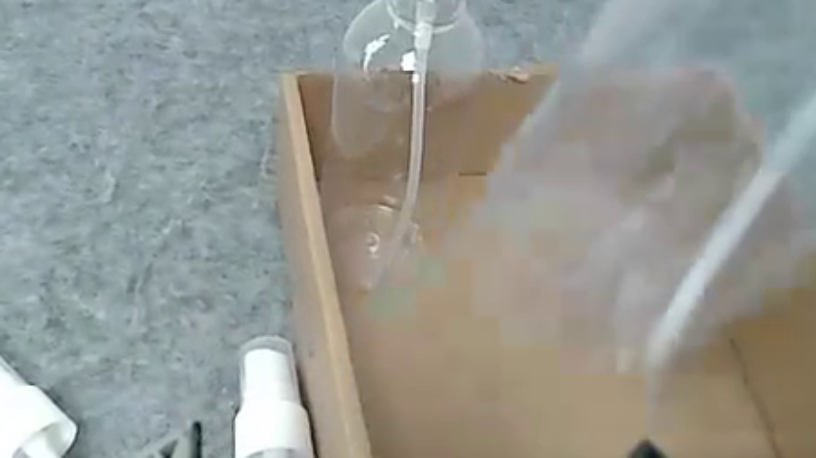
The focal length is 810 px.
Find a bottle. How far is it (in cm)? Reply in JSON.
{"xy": [413, 53], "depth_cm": 23.6}
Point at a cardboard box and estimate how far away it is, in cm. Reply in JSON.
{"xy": [473, 448], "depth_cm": 27.3}
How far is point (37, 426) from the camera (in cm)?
24.9
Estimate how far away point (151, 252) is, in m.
0.312
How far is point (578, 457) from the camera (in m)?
0.273
